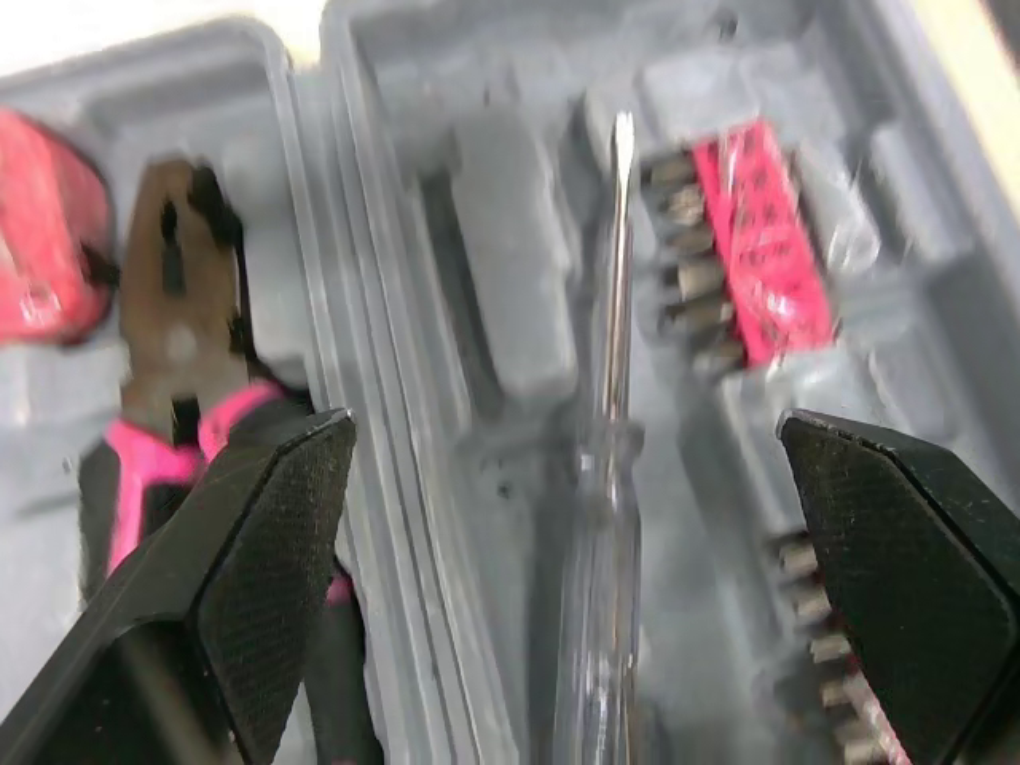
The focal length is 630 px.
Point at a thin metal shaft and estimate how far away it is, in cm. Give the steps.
Location: (614, 402)
Edges: (613, 421), (626, 114)
Apparent size = sqrt((626 - 613)^2 + (421 - 114)^2) = 307 px
True size ≈ 6.4 cm
Depth = focal length * true size / apparent size = 630 * 6.4 / 307 = 13.1 cm
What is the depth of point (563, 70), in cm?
14.5
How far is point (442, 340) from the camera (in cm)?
12.4
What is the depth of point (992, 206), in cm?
11.7
